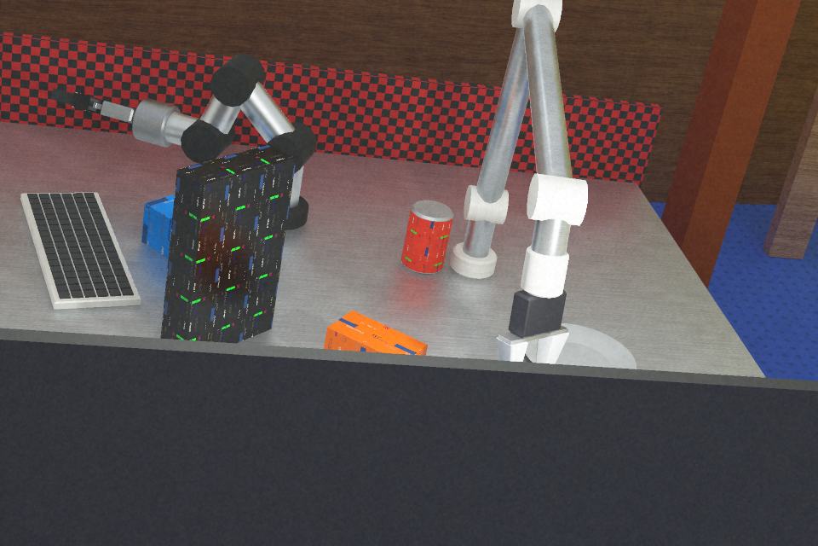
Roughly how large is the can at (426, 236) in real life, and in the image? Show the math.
True size ≈ 12.5 cm
Endpoints: (419, 273), (434, 201)
Size in the image = sqrt((434 - 419)^2 + (273 - 201)^2) = 74 px
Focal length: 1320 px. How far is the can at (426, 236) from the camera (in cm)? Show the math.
Depth = focal length * true size / size in the image = 1320 * 12.5 / 74 = 223.0 cm
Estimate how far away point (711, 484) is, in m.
1.470
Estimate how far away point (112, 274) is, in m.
2.063
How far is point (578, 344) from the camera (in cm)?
215.0
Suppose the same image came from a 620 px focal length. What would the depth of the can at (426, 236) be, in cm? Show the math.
Depth = focal length * true size / size in the image = 620 * 12.5 / 74 = 104.7 cm
